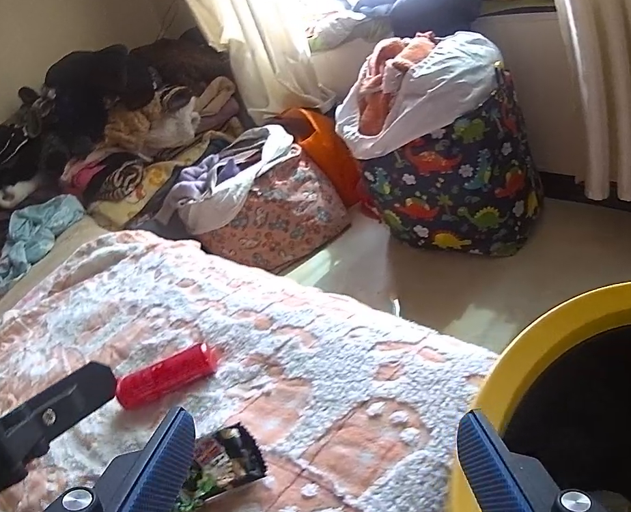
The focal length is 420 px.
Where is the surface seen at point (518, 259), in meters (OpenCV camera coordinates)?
(0.569, -0.003, 1.084)

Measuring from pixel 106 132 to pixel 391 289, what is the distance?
4.197 feet

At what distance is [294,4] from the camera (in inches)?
58.30

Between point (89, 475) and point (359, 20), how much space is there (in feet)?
5.332

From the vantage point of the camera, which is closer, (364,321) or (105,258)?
(364,321)

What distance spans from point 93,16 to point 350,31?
1672 millimetres

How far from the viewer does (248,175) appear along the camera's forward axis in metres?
1.353

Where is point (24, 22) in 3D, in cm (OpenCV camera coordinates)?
(-168.5, -143.4, 172.7)

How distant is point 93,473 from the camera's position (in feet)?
0.887

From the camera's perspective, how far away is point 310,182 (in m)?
1.488

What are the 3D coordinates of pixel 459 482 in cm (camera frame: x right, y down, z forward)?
(6.3, 9.6, 15.4)

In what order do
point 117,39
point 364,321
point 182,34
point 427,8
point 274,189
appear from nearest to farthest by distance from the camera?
point 364,321, point 427,8, point 274,189, point 182,34, point 117,39

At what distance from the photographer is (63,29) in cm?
188.8

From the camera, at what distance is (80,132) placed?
1.473 metres

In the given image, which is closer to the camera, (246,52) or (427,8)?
(427,8)

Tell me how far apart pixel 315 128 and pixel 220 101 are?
1.642 feet

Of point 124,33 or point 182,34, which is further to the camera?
point 124,33

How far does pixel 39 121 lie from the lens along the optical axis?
144.8 cm

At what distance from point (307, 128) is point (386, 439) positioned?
1455mm

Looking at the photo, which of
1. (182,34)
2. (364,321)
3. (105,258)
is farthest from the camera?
(182,34)

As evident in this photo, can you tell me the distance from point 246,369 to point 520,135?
104.3cm

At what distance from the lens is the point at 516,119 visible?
3.357 feet

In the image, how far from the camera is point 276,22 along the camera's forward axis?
1483 mm
